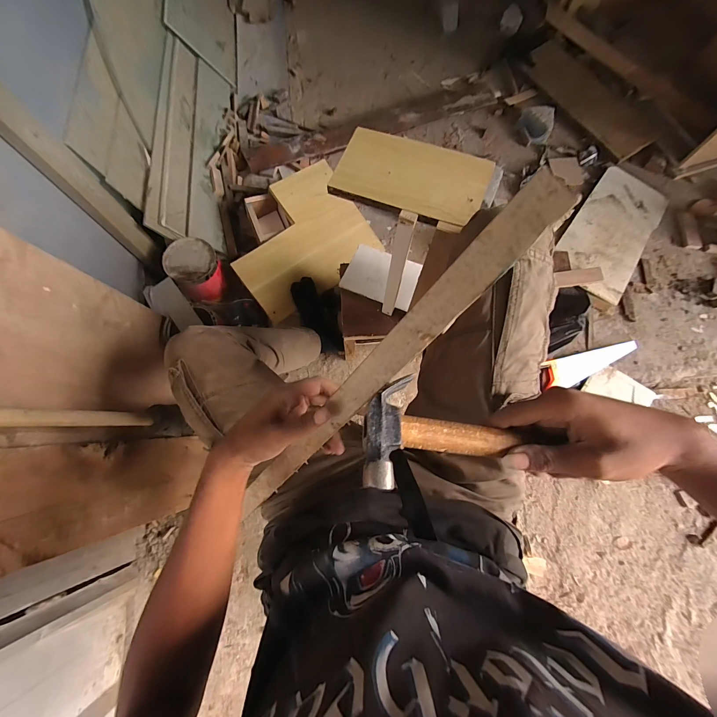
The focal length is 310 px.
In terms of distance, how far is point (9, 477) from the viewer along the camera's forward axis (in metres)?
0.474

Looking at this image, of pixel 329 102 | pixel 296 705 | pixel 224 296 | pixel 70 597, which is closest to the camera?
pixel 296 705

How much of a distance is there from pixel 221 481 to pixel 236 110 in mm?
1563

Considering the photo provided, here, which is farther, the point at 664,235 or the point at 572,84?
the point at 572,84

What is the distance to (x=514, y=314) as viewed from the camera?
0.370 m

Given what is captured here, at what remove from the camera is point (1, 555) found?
447mm

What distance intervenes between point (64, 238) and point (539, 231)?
996 millimetres

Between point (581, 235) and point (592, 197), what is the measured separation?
17.0 cm

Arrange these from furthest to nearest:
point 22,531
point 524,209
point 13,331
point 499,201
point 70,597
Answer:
point 499,201, point 70,597, point 13,331, point 22,531, point 524,209

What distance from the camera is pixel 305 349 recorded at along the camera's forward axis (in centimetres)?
81.8

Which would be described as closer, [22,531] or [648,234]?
[22,531]

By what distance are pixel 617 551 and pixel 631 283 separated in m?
0.865

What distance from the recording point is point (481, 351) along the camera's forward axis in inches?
15.13

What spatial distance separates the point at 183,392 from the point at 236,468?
0.263 metres

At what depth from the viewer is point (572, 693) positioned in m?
0.193

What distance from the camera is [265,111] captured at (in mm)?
1319

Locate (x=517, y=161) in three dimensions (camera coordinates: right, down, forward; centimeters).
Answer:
(63.2, -78.2, 124.6)

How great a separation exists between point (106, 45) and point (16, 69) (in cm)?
36.0

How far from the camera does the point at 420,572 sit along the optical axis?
300 millimetres

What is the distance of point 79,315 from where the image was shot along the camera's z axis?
2.163 ft

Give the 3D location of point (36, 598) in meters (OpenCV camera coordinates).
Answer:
(-0.638, 0.475, 0.623)

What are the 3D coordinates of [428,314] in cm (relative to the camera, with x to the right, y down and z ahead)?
(5.1, -3.2, 23.0)

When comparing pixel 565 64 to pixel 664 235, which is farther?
pixel 565 64
